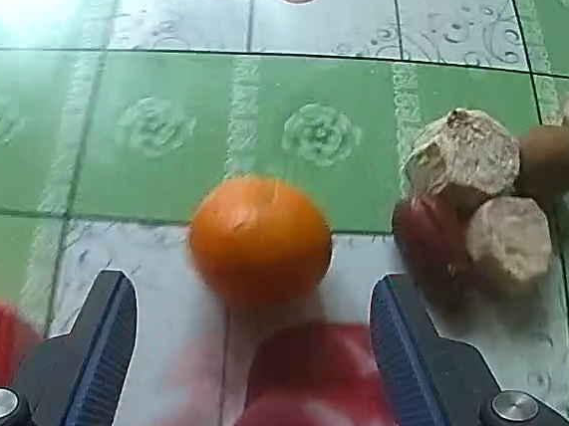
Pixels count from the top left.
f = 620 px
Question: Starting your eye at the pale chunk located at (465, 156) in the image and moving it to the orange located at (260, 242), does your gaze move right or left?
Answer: left

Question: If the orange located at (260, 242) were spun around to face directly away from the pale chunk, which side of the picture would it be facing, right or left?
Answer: left

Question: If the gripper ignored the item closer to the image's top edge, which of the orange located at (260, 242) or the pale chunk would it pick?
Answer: the orange

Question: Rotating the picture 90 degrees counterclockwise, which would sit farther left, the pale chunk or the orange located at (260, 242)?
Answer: the pale chunk

